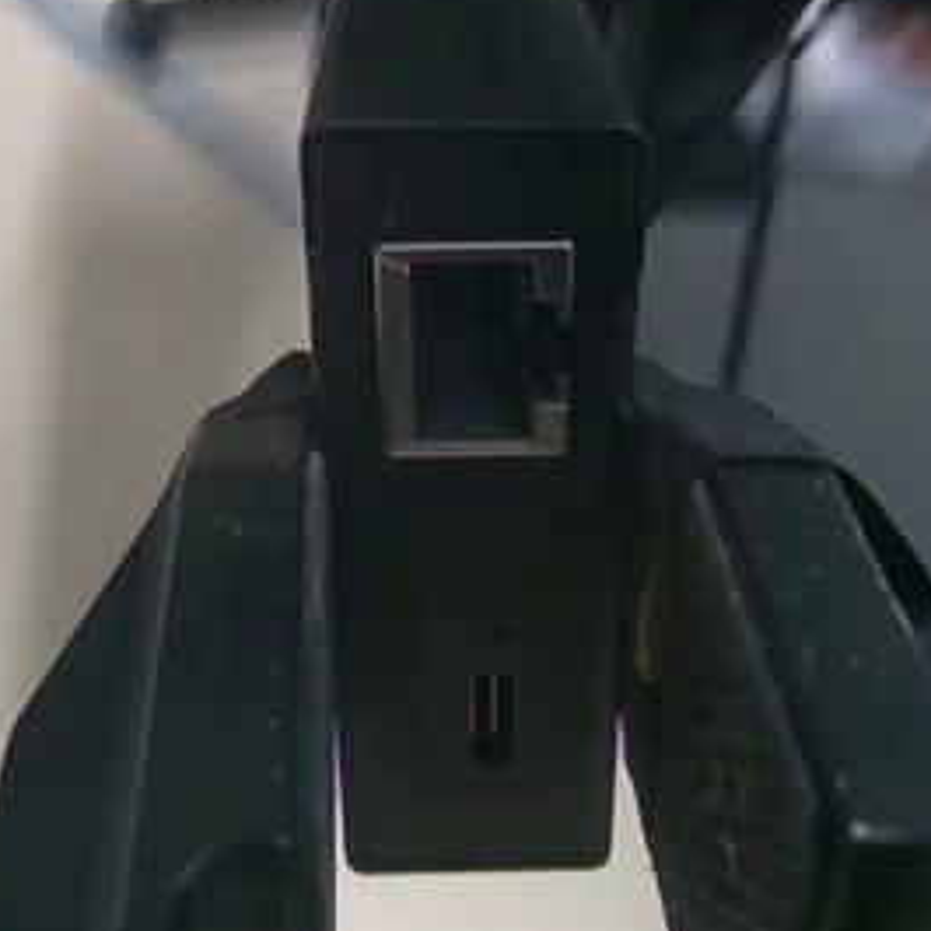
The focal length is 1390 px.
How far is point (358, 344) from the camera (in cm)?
8.5
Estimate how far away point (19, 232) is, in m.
0.342
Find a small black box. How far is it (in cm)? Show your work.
Location: (474, 141)
Edges: (316, 409), (621, 409)
Size in the image = 621 - 316 = 305 px
Physical size ~ 1.9 cm
Depth = focal length * physical size / size in the image = 1390 * 1.9 / 305 = 8.7 cm
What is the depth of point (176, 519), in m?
0.075
